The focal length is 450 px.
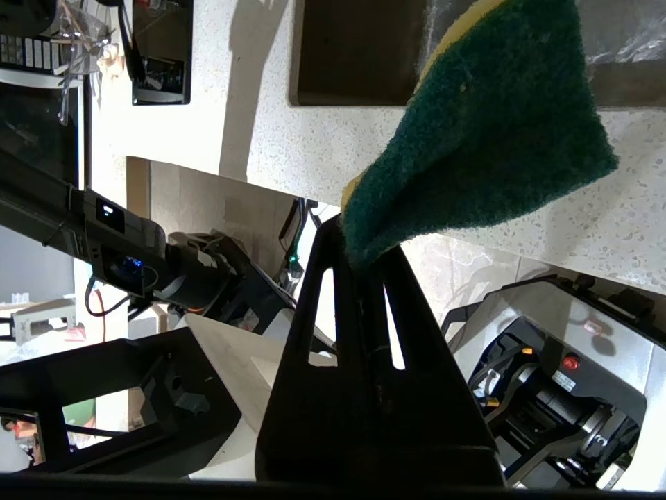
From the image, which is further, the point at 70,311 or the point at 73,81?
the point at 70,311

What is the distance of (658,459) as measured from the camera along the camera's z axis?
795 mm

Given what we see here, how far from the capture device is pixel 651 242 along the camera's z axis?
25.8 cm

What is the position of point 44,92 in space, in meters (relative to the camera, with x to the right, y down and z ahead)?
(-0.771, -0.421, 1.149)

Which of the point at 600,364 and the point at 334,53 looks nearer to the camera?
the point at 334,53

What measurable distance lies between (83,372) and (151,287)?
320mm

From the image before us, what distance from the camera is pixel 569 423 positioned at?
2.997ft

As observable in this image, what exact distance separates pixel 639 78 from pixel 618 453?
795mm

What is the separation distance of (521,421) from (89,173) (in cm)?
130.8

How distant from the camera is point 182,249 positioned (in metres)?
0.615

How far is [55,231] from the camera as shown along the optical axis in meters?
0.472

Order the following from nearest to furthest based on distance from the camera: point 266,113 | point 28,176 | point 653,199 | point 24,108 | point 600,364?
1. point 653,199
2. point 28,176
3. point 266,113
4. point 600,364
5. point 24,108

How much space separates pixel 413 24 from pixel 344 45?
0.112m

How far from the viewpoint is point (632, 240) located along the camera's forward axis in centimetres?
26.5

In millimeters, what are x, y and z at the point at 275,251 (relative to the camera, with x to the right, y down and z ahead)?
(-268, 6, 2070)

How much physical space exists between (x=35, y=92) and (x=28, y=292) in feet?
2.547

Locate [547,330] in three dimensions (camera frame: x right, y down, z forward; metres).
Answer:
(0.428, 0.162, 0.912)

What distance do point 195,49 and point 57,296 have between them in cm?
131.8

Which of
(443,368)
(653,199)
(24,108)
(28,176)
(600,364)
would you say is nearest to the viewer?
(443,368)

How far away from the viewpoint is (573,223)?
290 millimetres

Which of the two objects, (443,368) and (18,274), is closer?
(443,368)

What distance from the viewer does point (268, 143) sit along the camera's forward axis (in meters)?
0.563

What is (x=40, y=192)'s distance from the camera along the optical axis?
1.482 ft
